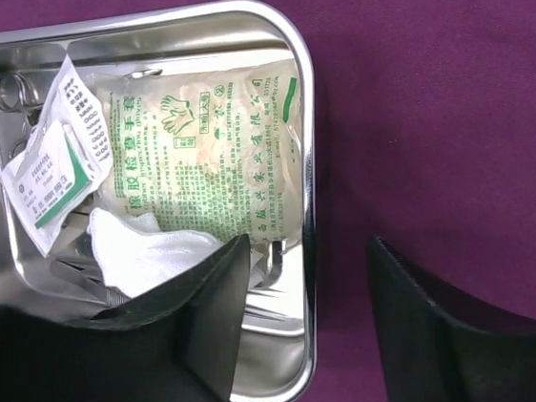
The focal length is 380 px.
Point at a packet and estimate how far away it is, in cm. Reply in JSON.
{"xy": [206, 145], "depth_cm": 15.8}
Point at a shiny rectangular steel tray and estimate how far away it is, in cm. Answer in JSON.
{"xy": [232, 33], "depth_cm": 16.0}
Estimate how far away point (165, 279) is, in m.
0.16
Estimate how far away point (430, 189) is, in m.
0.16
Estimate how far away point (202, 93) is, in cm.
15.8
